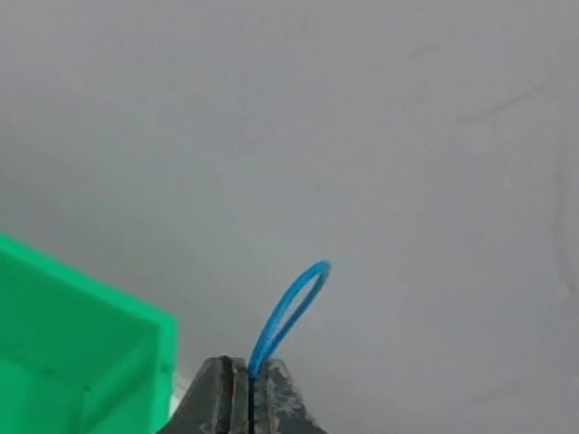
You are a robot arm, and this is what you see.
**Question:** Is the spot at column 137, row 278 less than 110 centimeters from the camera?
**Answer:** yes

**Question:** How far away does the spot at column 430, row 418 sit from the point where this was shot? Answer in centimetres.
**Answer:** 55.6 centimeters

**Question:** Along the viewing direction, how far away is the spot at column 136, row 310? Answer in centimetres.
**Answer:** 40.6 centimeters

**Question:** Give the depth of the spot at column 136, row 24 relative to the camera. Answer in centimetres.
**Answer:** 43.5 centimeters

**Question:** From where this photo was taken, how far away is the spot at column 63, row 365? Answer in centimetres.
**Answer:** 42.9 centimeters

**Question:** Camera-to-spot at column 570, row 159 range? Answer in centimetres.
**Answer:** 43.5 centimeters

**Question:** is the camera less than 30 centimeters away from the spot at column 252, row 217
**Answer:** no

